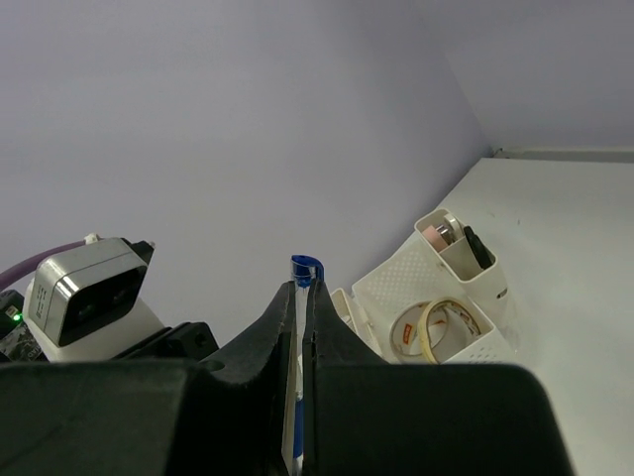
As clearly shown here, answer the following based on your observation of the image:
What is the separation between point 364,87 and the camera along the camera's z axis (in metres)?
0.660

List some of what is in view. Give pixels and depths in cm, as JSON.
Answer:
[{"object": "bench", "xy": [565, 248], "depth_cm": 49.9}, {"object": "box", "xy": [396, 288], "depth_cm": 56.8}]

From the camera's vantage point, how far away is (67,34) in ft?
1.566

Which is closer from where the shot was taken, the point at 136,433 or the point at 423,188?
the point at 136,433

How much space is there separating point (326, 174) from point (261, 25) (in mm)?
245

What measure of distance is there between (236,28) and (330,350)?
594mm

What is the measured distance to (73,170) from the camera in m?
0.511

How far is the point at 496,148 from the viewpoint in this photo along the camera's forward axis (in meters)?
0.777

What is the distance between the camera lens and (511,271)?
0.528 m

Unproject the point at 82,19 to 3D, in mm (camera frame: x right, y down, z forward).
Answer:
(-293, -275, 481)

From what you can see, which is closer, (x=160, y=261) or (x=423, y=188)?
(x=160, y=261)

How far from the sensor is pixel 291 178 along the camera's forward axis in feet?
2.108

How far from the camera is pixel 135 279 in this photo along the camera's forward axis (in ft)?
0.632

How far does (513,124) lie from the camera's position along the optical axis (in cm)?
69.7

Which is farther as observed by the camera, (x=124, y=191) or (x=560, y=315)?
(x=124, y=191)

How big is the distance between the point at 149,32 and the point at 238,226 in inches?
11.55

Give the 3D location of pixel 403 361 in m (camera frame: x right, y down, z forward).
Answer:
(0.106, 0.151, 0.491)

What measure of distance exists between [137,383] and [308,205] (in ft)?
2.087
